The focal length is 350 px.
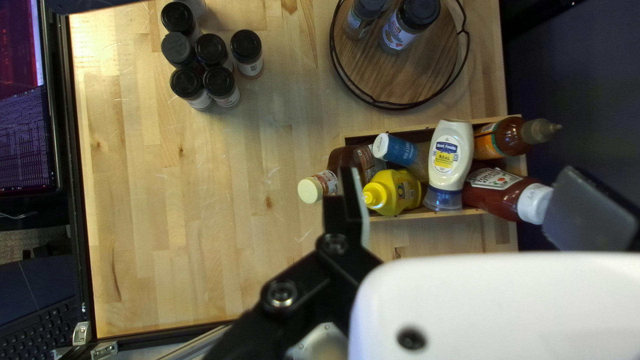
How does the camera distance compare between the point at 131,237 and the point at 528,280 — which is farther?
the point at 131,237

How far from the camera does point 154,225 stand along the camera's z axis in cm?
59.8

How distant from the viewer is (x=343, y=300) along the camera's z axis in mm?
115

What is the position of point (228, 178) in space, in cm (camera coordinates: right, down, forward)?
(-14.8, 0.8, 61.1)

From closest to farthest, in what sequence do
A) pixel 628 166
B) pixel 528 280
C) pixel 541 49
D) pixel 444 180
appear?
pixel 528 280 → pixel 444 180 → pixel 628 166 → pixel 541 49

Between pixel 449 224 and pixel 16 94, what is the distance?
0.79 meters

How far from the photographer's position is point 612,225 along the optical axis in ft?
0.40

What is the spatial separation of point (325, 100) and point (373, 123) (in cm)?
9.7

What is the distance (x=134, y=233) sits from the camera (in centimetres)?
59.5

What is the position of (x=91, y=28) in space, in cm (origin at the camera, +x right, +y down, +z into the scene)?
(-37.2, -24.5, 58.7)

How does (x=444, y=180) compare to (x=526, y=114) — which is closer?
(x=444, y=180)

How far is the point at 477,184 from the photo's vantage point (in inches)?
20.81

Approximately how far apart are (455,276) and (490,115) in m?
0.66

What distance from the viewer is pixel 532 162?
820 mm

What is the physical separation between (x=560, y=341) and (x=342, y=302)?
0.208 feet

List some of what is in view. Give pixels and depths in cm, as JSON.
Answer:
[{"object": "screen", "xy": [24, 119], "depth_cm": 58.9}, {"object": "keyboard", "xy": [40, 327], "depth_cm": 74.7}]

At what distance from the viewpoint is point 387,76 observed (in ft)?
2.02

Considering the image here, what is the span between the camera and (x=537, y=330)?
0.07 m
